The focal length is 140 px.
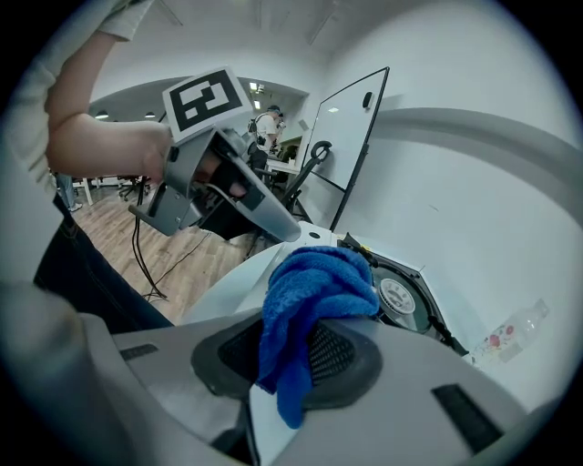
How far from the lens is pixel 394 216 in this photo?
0.79 m

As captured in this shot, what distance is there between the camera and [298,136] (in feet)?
8.26

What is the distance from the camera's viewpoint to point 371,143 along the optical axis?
3.199 feet

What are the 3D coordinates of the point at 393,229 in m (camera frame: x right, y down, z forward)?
(0.680, -0.048, 0.792)

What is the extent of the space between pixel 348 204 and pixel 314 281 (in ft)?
4.48

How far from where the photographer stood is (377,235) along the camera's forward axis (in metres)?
0.92

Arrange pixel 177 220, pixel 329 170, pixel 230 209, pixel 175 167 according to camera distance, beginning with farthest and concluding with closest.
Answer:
pixel 329 170 > pixel 230 209 > pixel 177 220 > pixel 175 167

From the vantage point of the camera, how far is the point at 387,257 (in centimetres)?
26.2

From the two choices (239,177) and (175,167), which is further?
(239,177)

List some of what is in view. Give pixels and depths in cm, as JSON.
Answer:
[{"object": "cloth", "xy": [315, 291], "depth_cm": 7.8}]

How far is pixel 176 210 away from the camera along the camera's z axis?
108mm

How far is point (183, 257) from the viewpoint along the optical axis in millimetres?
1059

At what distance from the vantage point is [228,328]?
6.5 cm

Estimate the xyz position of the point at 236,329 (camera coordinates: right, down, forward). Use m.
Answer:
(-0.031, 0.051, 0.064)

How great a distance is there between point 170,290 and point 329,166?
63.21 inches

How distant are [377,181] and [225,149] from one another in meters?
1.18

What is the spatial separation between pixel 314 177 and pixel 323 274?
223.0 cm

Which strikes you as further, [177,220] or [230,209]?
[230,209]
